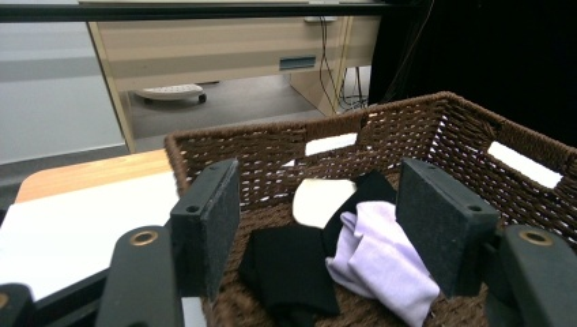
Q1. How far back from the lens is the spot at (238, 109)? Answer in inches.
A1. 75.7

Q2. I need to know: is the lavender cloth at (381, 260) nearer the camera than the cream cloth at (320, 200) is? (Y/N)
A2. Y.

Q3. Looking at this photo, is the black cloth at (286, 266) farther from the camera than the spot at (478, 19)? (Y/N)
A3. N.

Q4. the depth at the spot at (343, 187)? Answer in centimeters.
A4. 38.4

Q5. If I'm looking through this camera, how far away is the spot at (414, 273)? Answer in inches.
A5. 10.1

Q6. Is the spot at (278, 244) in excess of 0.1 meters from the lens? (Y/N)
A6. Y.

